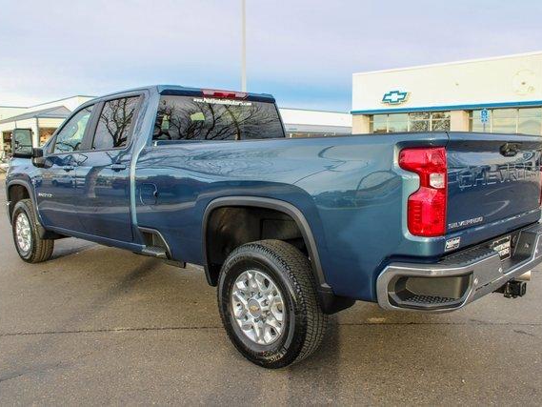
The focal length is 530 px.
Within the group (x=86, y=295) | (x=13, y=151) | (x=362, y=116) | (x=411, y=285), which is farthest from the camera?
(x=362, y=116)

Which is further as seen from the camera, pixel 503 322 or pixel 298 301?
pixel 503 322

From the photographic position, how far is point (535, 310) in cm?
467

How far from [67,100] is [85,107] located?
175 ft

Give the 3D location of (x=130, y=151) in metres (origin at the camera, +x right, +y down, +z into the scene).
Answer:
(-1.22, -0.46, 4.65)

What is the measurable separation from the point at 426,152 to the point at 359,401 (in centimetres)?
149

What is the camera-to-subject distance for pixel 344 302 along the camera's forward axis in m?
3.36

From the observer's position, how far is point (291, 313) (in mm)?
3321

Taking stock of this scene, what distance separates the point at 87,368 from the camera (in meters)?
3.58

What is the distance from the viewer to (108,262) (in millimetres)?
6657

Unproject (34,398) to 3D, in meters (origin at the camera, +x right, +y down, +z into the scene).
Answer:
(-1.41, 1.16, 3.18)

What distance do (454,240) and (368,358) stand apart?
3.94ft

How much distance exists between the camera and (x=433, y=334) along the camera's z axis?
4152 millimetres

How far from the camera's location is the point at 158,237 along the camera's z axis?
14.7 feet

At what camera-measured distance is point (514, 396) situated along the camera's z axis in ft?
10.2

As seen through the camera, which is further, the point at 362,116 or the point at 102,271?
the point at 362,116

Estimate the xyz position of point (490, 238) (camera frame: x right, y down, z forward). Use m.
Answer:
(1.41, 0.23, 3.39)

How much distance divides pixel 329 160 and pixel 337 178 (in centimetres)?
13

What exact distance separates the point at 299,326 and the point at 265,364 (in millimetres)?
437

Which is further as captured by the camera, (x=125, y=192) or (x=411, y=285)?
(x=125, y=192)

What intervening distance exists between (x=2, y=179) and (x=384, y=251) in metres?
26.1

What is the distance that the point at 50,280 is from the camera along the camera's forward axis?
5852mm

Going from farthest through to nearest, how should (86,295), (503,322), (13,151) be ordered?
(13,151) → (86,295) → (503,322)
